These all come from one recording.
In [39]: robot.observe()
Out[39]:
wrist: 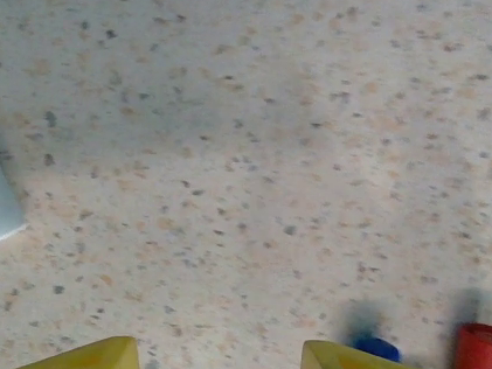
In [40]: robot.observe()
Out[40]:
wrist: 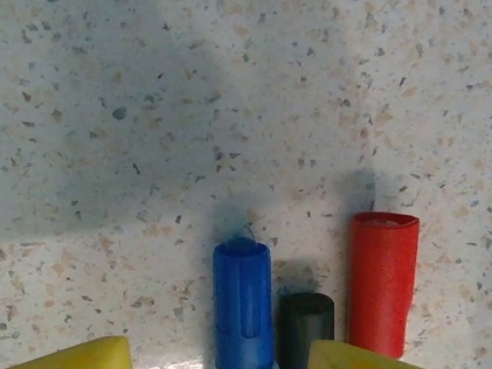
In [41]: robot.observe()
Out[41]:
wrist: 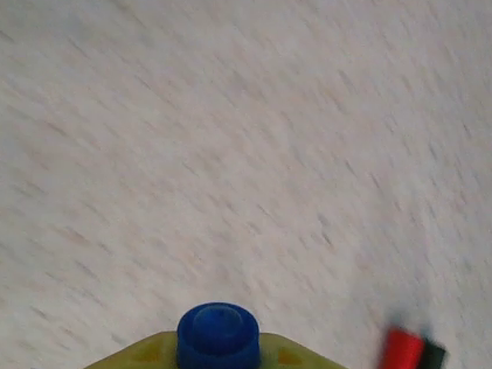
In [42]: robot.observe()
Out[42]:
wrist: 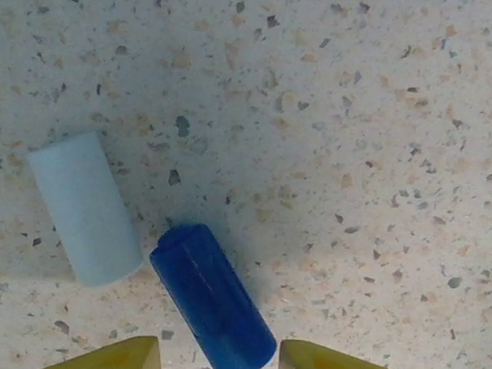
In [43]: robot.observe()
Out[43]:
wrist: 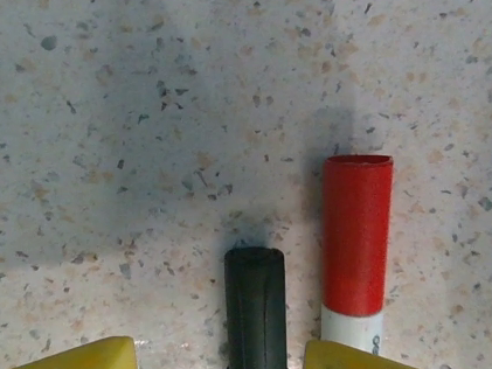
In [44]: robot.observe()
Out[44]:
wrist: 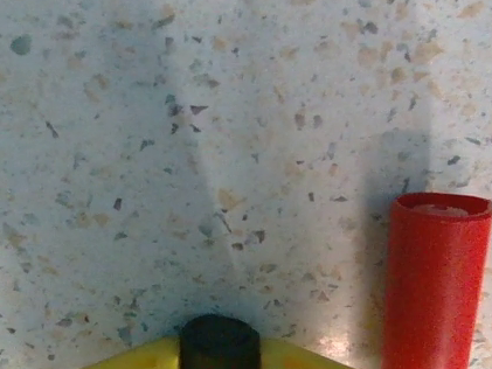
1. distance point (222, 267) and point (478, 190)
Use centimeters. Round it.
5
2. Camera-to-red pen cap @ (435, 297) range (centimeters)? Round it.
8
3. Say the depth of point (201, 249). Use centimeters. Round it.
9
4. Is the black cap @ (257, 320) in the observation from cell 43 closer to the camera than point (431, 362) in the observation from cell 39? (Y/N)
Y.
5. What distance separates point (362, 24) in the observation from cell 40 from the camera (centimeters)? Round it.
12
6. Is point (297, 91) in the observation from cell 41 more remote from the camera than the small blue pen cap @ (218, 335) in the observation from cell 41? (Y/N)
Y.
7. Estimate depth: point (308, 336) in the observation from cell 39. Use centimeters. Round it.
15
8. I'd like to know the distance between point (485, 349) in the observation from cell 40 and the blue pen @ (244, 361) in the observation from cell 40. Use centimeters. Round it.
8
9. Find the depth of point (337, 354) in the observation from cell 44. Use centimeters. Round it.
10
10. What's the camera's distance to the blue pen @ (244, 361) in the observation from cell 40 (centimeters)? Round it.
11
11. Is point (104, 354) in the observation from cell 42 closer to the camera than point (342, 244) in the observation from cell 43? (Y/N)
Y.
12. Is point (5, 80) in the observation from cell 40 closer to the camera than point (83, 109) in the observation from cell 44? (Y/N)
N.
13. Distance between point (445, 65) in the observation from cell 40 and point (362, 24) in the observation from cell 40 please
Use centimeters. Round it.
3
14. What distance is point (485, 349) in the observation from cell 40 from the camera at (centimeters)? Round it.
15
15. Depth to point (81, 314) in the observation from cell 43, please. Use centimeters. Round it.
11
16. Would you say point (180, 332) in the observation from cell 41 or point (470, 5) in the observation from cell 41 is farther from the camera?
point (470, 5) in the observation from cell 41
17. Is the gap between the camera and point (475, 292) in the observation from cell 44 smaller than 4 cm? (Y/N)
N.
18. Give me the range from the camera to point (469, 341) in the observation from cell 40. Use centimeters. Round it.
15
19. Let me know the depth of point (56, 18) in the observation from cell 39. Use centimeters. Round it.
12
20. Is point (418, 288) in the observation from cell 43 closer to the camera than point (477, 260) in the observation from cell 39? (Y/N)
Y.
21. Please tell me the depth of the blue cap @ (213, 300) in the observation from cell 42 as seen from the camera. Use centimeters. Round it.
10
